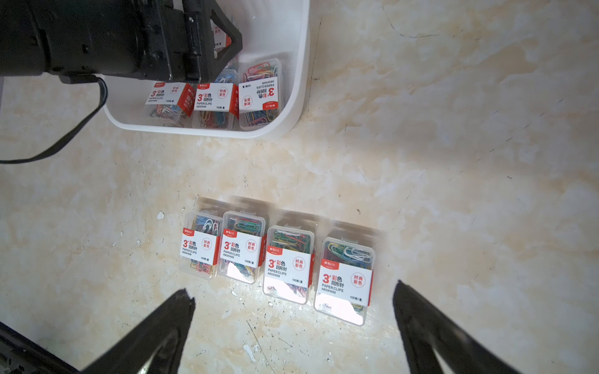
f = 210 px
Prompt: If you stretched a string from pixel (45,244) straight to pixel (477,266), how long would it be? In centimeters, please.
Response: Estimated: 63.6 centimeters.

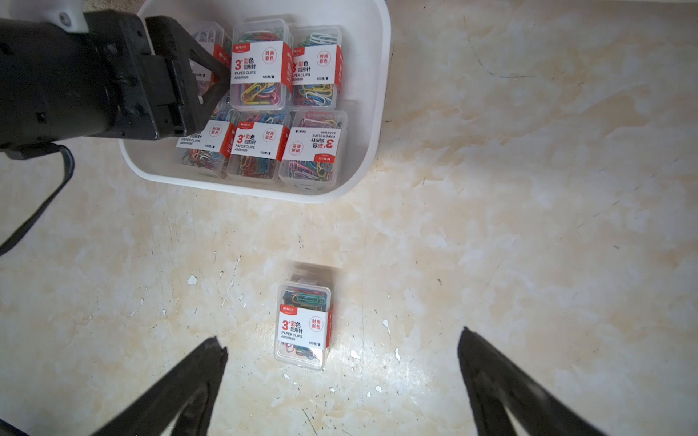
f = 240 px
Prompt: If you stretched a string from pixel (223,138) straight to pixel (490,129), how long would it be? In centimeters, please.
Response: Estimated: 25.0 centimeters.

